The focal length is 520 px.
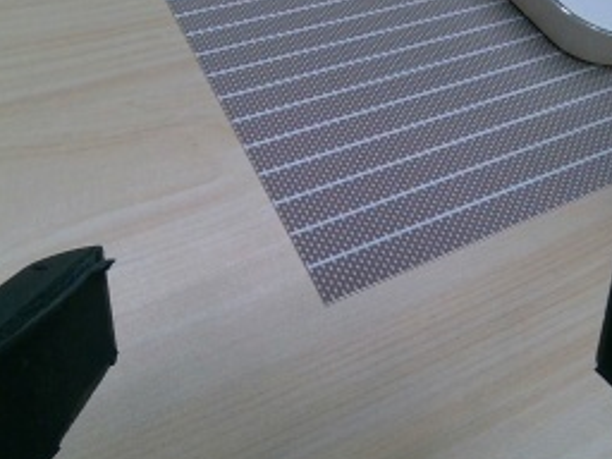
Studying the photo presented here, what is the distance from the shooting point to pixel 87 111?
0.612 ft

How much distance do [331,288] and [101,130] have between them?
9.8 cm

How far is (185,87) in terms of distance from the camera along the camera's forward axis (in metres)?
0.196

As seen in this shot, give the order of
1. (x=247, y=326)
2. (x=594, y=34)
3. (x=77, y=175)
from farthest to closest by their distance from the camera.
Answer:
1. (x=594, y=34)
2. (x=77, y=175)
3. (x=247, y=326)

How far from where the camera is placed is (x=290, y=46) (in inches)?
8.33

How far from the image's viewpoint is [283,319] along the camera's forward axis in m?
0.149

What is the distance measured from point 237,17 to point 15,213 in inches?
4.68

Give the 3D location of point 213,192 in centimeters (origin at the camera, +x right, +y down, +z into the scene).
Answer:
(-3.0, -1.2, 17.1)

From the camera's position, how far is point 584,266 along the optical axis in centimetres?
16.6

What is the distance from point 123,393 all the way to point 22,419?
72 millimetres

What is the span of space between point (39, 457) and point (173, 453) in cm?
6.4

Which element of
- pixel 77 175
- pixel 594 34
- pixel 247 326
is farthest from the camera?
pixel 594 34

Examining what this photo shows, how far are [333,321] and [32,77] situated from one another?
0.472 feet

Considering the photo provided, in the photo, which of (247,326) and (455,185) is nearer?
(247,326)

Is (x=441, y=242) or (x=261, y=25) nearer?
(x=441, y=242)

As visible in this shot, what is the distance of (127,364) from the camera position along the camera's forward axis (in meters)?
0.139

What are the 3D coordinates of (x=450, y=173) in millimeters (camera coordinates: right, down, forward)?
(51, -20, 182)

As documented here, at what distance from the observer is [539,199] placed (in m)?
0.179

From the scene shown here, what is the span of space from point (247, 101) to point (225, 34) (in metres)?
0.039

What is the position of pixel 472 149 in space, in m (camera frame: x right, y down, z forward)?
(0.060, -0.029, 0.189)

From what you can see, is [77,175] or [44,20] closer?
[77,175]

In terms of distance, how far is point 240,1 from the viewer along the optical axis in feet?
0.738

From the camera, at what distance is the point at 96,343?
8.5cm
